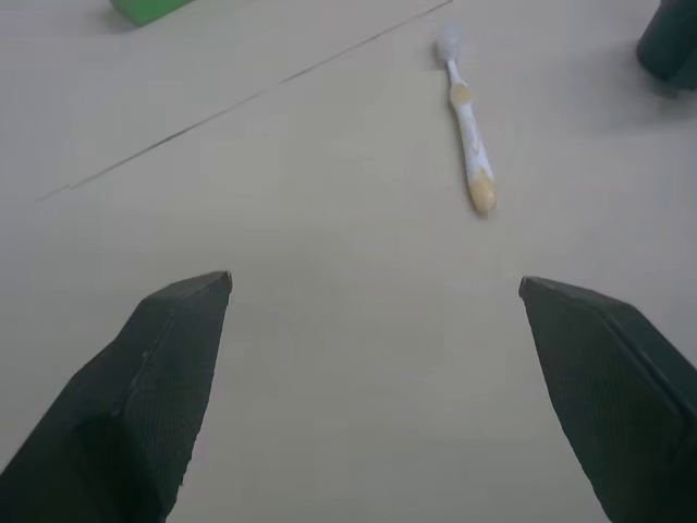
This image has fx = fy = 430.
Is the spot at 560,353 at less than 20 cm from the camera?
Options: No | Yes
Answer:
Yes
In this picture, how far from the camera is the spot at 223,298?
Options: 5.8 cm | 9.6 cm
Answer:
9.6 cm
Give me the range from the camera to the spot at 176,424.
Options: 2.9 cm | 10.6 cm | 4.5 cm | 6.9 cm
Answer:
6.9 cm
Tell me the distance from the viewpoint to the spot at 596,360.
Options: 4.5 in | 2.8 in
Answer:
2.8 in
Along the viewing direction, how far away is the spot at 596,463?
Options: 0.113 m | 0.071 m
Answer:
0.071 m
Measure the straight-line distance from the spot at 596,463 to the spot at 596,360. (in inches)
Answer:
0.7 in
